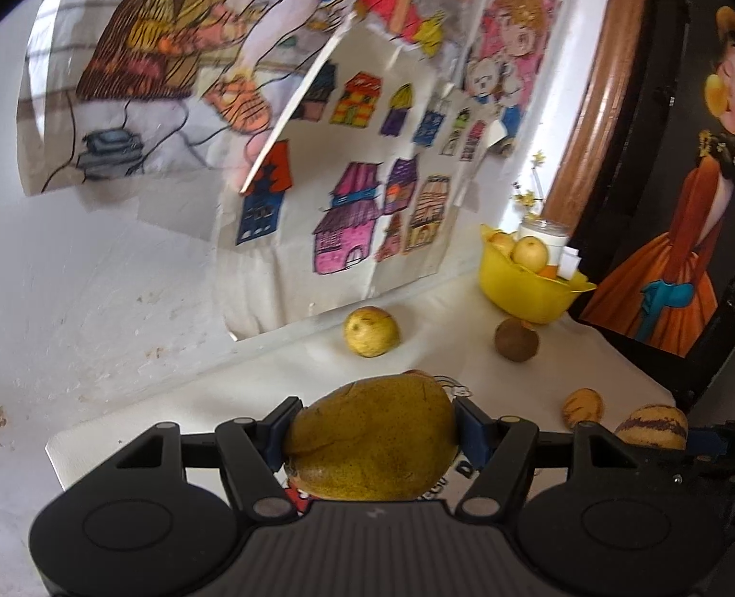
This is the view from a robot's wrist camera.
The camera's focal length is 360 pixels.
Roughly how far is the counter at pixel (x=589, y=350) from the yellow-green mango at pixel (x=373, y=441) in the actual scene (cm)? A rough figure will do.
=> 57 centimetres
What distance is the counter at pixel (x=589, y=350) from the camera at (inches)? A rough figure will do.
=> 21 inches
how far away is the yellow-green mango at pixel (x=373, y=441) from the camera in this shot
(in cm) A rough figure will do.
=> 11 centimetres
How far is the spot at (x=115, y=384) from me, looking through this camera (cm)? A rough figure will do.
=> 22 centimetres
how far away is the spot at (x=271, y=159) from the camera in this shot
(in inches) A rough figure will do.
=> 9 inches
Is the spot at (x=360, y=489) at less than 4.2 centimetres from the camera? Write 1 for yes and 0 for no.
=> 0
